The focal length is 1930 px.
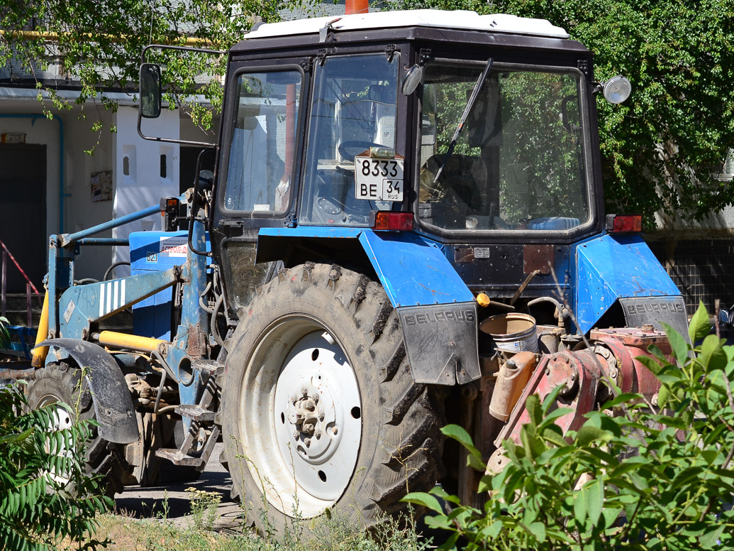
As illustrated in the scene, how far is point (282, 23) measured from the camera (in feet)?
36.7

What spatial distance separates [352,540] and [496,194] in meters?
2.25

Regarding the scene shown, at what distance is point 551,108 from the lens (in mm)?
10756

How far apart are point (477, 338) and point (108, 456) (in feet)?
12.6

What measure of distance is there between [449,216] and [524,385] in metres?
1.40

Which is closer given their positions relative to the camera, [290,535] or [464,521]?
[464,521]

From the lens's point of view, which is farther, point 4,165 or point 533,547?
point 4,165

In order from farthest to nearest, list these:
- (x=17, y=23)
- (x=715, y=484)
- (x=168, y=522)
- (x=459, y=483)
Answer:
(x=17, y=23), (x=168, y=522), (x=459, y=483), (x=715, y=484)

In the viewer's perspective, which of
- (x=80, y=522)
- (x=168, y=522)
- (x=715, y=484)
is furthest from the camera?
(x=168, y=522)

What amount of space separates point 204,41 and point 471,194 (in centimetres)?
1564

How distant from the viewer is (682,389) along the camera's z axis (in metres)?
4.06

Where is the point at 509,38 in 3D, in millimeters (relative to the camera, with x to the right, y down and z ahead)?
(757, -1255, 10225)

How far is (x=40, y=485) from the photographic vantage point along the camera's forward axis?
674 centimetres

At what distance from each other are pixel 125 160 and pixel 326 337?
2109 cm

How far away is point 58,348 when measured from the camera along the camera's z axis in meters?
12.9

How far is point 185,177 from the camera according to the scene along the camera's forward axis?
116 feet

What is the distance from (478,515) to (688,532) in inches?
29.2

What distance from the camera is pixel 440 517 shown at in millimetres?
4020

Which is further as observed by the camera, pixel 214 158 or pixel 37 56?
pixel 37 56

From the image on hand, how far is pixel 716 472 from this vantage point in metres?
3.64

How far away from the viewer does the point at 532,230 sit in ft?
33.6

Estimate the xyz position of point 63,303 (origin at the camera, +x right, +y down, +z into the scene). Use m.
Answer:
(-2.31, 0.21, 14.67)

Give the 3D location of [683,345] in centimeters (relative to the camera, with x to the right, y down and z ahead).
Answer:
(65, 14, 395)
